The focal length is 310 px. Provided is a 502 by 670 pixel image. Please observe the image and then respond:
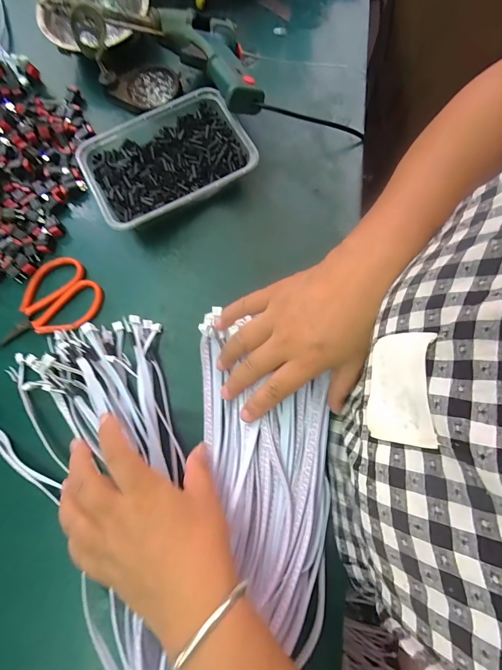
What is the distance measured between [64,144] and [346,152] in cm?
32.0

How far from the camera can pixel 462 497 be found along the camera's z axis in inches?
5.29

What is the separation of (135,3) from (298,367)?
1.586ft

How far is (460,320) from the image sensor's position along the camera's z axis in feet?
0.488

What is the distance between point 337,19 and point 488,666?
0.556 metres

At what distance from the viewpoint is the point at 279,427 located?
263 millimetres

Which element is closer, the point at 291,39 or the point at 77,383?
the point at 77,383

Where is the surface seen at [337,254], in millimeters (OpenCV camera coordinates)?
(66, -61, 239)

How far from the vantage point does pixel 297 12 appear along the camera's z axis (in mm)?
378

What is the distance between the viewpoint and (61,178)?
1.137 ft

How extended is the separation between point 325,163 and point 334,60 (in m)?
0.123

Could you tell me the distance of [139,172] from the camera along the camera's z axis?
32.9 centimetres

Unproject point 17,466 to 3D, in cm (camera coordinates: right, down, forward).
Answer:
(-21.0, 11.8, 28.2)

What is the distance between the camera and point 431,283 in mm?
171

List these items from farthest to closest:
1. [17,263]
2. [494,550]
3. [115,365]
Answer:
[17,263] → [115,365] → [494,550]

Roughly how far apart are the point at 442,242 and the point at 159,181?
28.0cm

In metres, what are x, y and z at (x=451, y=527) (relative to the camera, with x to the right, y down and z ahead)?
(0.085, 0.082, 0.133)

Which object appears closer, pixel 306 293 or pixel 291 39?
pixel 306 293

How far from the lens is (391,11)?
1.998ft

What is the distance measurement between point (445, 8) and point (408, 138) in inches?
10.87

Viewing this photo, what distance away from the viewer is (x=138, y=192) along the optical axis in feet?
1.044

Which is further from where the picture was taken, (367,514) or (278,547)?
(278,547)

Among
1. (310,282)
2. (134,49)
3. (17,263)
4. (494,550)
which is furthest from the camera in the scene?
(134,49)
